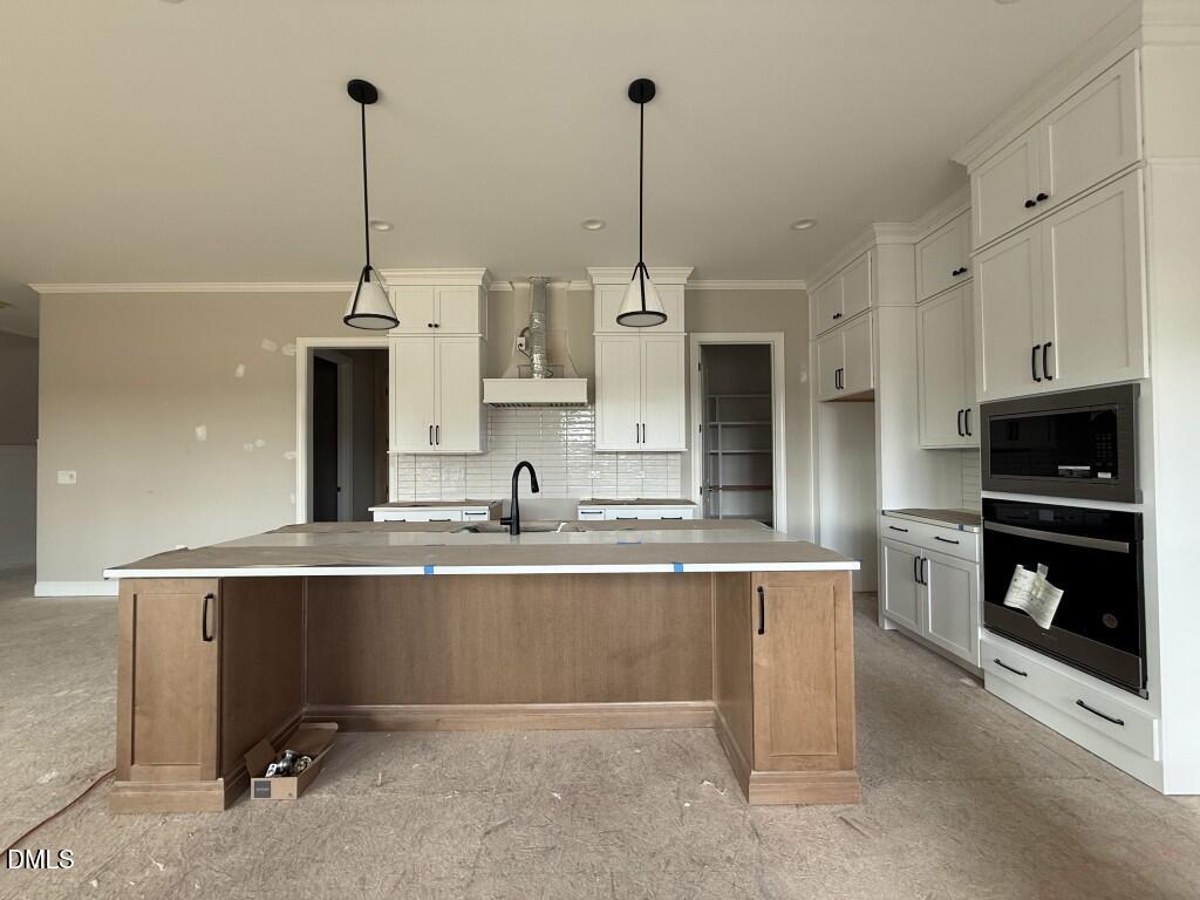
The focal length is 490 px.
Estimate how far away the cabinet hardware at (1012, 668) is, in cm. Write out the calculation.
Endpoints: (993, 660), (1027, 676)
Real size ≈ 19.5 cm
Size in the image = sqrt((1027 - 993)^2 + (676 - 660)^2) = 38 px
Depth = focal length * real size / size in the image = 490 * 19.5 / 38 = 251.4 cm
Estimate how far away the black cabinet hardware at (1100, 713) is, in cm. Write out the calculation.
Endpoints: (1075, 701), (1124, 725)
Real size ≈ 22.8 cm
Size in the image = sqrt((1124 - 1075)^2 + (725 - 701)^2) = 55 px
Depth = focal length * real size / size in the image = 490 * 22.8 / 55 = 203.1 cm
